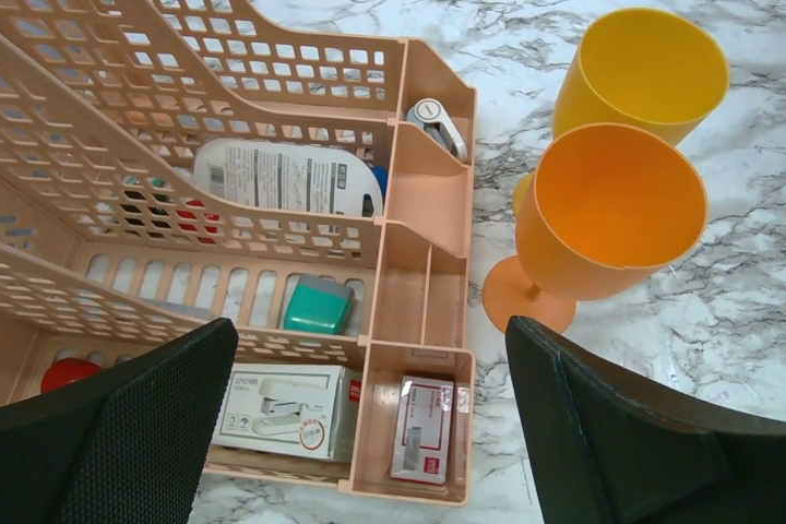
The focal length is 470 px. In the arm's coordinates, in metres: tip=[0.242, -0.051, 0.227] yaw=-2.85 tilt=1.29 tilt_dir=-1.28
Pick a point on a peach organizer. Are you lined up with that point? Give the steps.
Peach organizer: pixel (114, 103)
Spot straight below the gripper: (381, 411)
Gap right in the image: about -0.200 m
Gap up in the image: about 0.213 m
Image right, in the arm's axes = (cos(yaw), sin(yaw)) = (cos(-2.85), sin(-2.85)) = (-0.958, -0.287)
Image up, in the arm's axes = (-sin(yaw), cos(yaw)) = (0.287, -0.958)
Move = gap right * image right + gap up * image up = -0.200 * (-0.958, -0.287) + 0.213 * (0.287, -0.958) = (0.253, -0.147) m
New position = tip + move = (0.242, -0.051) + (0.253, -0.147) = (0.495, -0.198) m
Distance to move = sqrt(0.253^2 + (-0.147)^2) = 0.293 m
Lined up (within 0.02 m)? 0.293 >= 0.02, so no
